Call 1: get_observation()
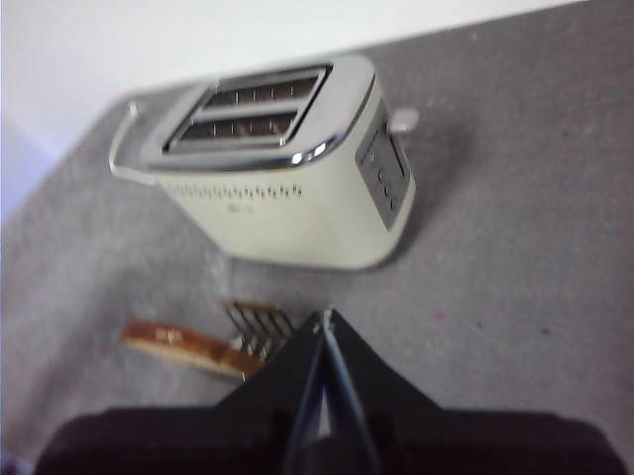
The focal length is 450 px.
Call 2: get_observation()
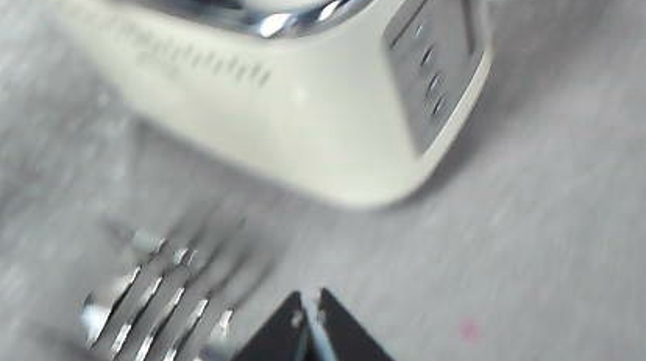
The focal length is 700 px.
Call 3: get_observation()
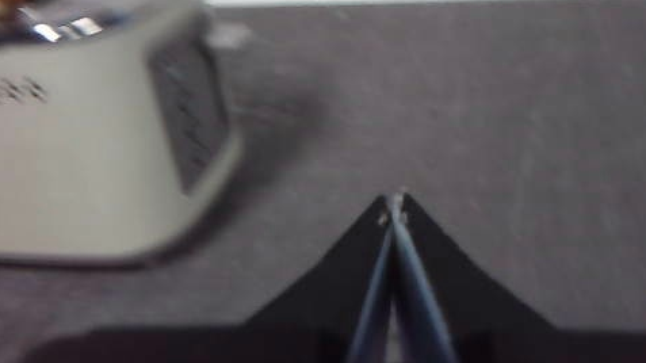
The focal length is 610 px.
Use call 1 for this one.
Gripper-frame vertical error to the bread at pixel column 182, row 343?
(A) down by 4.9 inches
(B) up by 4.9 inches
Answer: A
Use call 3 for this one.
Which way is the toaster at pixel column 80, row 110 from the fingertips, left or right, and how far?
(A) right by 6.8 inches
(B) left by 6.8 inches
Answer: B
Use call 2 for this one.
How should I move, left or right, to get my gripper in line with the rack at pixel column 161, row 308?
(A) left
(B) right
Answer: A
